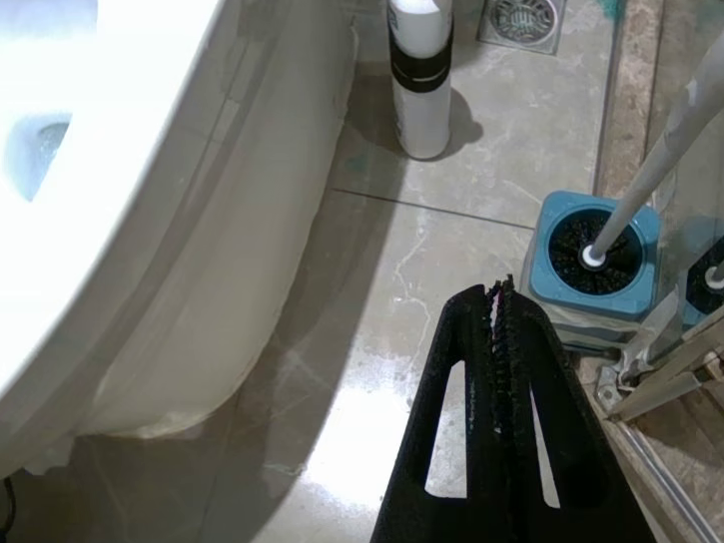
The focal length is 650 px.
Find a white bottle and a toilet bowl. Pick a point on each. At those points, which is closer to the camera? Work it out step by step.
White bottle: pixel (421, 111), depth ≈ 66.9 cm
Toilet bowl: pixel (45, 251), depth ≈ 29.0 cm
Compare the depths: 29.0 < 66.9
Closer: toilet bowl
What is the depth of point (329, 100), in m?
0.711
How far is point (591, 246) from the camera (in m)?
0.543
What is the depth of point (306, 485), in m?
0.659
